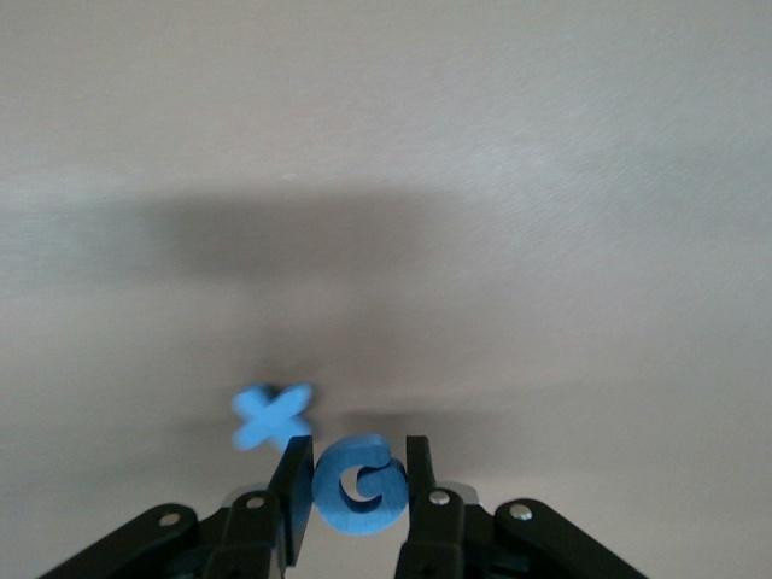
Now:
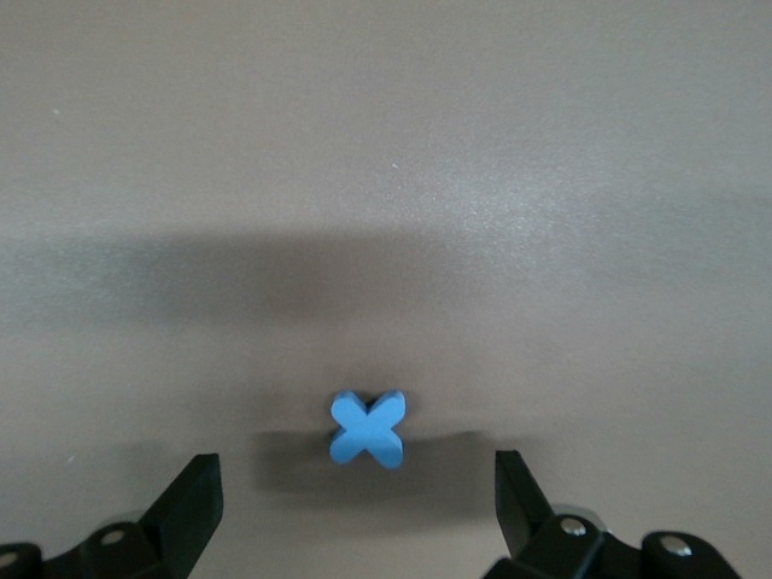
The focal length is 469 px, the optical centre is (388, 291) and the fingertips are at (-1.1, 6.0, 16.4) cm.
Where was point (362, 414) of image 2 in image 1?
[264, 405]
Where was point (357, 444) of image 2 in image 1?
[258, 434]
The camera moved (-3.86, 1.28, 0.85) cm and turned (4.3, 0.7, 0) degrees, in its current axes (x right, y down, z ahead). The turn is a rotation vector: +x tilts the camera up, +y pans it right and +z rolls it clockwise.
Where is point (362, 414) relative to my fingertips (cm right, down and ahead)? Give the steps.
Same point in image 1: (264, 405)
Lens distortion: small
With the camera's turn undone = (264, 405) rotated by (-4.3, -0.7, 0) degrees = (255, 443)
Parallax in x = 255 − 362 = -107 px
Pixels from centre = 255 − 388 = -133 px
Depth = (focal length × move right − pixels from centre × move ahead) / parallax = (469 × (-3.86) − (-133) × 0.85) / (-107) = (-1810.34 − (-113.05)) / (-107) = -1697.29 / (-107) = 15.9 cm
Right of the camera = (x − centre x) × depth / focal length = (362 − 388) × 15.9 / 469 = -0.9 cm
Down from the camera = (y − centre y) × depth / focal length = (414 − 291) × 15.9 / 469 = 4.2 cm
Offset = (right, down, depth) − fingertips = (-0.9, 4.2, 15.9) − (-1.1, 6.0, 16.4) = (0.2, -1.8, -0.5) cm
Is that point where the fingertips would close? no
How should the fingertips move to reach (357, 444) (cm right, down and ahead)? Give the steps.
Same point in image 1: (258, 434)
Lens distortion: small
With the camera's turn undone = (258, 434) rotated by (-4.3, -0.7, 0) degrees = (248, 474)
Parallax in x = 248 − 357 = -109 px
Pixels from centre = 248 − 388 = -140 px
Depth = (focal length × move right − pixels from centre × move ahead) / parallax = (469 × (-3.86) − (-140) × 0.85) / (-109) = (-1810.34 − (-119)) / (-109) = -1691.34 / (-109) = 15.5 cm
Right of the camera = (x − centre x) × depth / focal length = (357 − 388) × 15.5 / 469 = -1.0 cm
Down from the camera = (y − centre y) × depth / focal length = (444 − 291) × 15.5 / 469 = 5.1 cm
Offset = (right, down, depth) − fingertips = (-1.0, 5.1, 15.5) − (-1.1, 6.0, 16.4) = (0.1, -0.9, -0.9) cm
Is that point where the fingertips would close? yes
